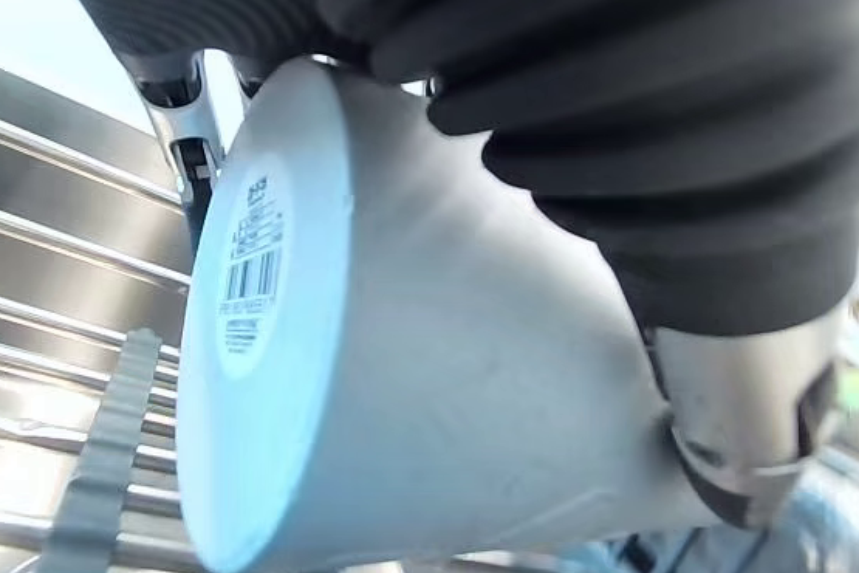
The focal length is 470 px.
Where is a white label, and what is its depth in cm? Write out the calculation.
Pixel: (254, 304)
Opposite edges: (236, 376), (273, 154)
Apparent span = sqrt((273 - 236)^2 + (376 - 154)^2) = 225 px
Physical span: about 3.9 cm
Depth = focal length * physical span / apparent span = 470 * 3.9 / 225 = 8.1 cm
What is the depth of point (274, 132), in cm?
8.2
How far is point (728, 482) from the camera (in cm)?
7.9
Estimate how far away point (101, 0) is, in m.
0.08
